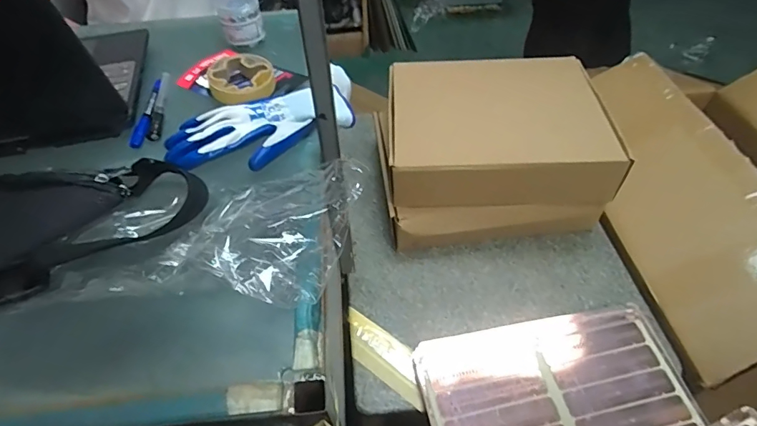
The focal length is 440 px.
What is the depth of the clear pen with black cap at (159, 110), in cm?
56.0
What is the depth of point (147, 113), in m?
0.539
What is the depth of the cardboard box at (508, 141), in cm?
68.1
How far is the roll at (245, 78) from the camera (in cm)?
56.1
